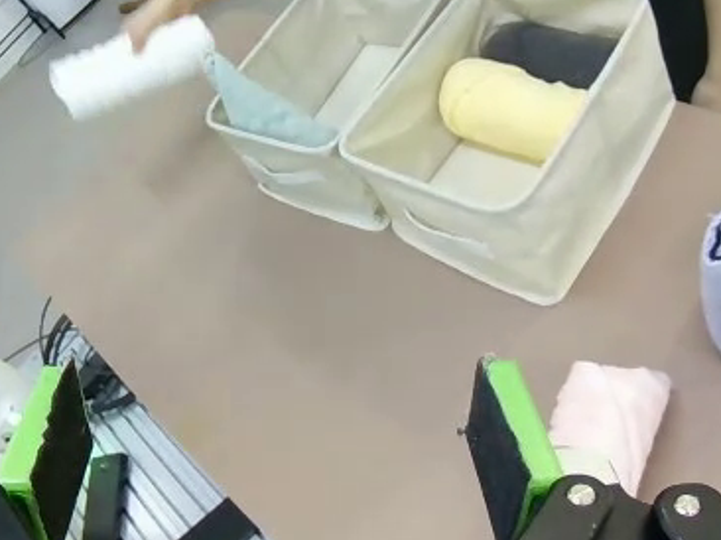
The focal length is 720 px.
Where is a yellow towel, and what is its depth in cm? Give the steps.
Position in the image: (513, 113)
Edge pixels: (494, 148), (520, 69)
Apparent span = √((520 - 494)² + (148 - 69)²) = 83 px
True span ≈ 8.5 cm
Depth = focal length · true span / apparent span = 720 · 8.5 / 83 = 73.7 cm
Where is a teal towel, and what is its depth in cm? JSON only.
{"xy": [255, 109], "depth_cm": 79.4}
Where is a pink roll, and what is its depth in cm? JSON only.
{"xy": [609, 408], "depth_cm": 46.8}
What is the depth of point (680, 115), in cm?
65.5
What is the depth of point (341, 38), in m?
0.963
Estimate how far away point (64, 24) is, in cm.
414.5
